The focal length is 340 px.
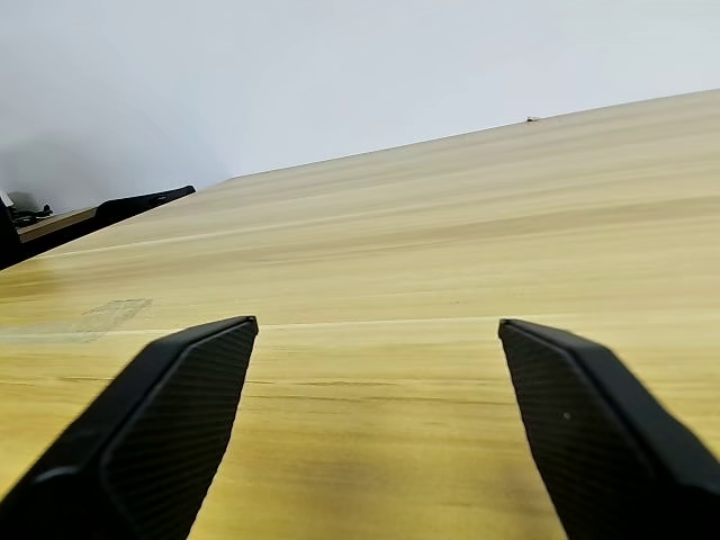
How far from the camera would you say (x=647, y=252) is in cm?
19.9

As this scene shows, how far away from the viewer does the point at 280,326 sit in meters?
0.21

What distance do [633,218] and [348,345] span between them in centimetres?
22.0

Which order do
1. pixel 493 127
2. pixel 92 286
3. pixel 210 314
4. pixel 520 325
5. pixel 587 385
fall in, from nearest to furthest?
pixel 587 385 → pixel 520 325 → pixel 210 314 → pixel 92 286 → pixel 493 127

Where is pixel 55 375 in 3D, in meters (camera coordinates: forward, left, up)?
(0.208, 0.191, -0.050)

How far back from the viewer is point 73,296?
12.56 inches

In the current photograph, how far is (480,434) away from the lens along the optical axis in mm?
121

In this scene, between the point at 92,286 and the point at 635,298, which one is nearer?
the point at 635,298

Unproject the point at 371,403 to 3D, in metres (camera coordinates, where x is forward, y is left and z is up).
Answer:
(0.143, -0.002, -0.046)

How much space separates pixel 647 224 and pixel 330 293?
216 mm

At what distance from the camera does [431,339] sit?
0.17 m

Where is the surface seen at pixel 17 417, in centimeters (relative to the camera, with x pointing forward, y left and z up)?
(17.9, 18.7, -6.7)

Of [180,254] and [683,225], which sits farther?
[180,254]

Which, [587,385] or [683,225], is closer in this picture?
[587,385]

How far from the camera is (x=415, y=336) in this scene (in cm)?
17.5

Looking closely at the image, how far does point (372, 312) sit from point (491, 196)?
211 millimetres

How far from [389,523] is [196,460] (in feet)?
0.21

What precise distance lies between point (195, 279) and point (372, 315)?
0.19 metres

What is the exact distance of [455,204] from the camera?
34.0cm

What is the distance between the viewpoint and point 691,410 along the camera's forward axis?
0.370 ft

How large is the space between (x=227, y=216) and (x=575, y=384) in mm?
490

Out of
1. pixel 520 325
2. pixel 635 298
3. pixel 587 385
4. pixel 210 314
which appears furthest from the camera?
pixel 210 314

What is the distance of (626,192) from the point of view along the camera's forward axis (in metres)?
0.28
